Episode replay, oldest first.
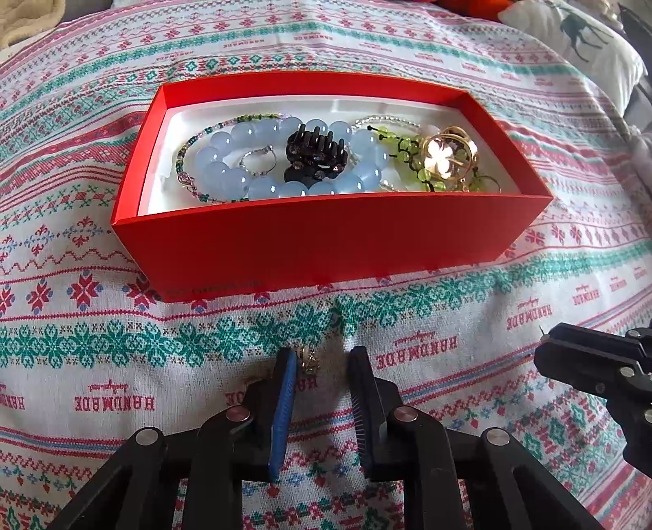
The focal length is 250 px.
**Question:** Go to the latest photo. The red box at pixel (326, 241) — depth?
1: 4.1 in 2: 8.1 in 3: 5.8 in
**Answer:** 1

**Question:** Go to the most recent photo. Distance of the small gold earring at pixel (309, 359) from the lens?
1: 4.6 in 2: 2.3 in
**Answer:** 1

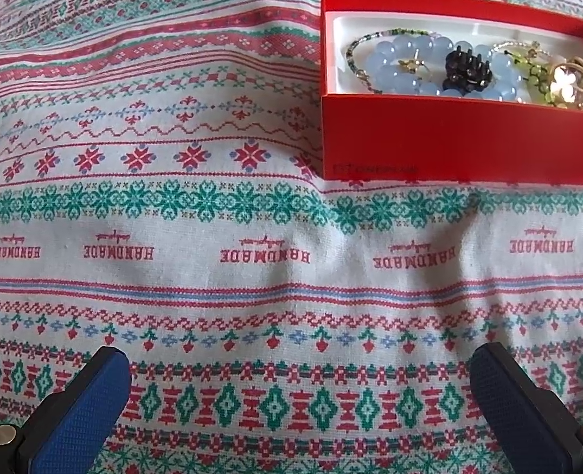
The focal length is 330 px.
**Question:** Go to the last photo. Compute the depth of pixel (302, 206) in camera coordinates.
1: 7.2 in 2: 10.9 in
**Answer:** 1

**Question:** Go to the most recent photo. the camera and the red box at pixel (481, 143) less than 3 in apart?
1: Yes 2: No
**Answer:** 2

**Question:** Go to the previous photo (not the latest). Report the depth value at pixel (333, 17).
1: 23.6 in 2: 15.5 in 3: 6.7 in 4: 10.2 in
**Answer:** 4

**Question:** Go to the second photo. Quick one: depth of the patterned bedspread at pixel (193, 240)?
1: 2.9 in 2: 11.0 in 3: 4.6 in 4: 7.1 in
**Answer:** 4

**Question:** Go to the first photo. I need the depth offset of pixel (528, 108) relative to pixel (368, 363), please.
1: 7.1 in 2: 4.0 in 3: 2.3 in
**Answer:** 1

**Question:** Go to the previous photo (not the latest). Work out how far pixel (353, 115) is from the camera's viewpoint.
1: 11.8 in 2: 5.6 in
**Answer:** 2

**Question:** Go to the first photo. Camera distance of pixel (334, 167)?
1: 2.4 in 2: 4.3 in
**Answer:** 2

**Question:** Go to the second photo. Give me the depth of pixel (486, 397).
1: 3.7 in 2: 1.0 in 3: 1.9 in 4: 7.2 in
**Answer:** 1

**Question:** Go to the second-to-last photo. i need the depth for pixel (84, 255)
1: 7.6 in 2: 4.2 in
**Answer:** 2

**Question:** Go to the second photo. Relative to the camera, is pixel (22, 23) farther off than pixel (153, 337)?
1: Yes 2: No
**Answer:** 1

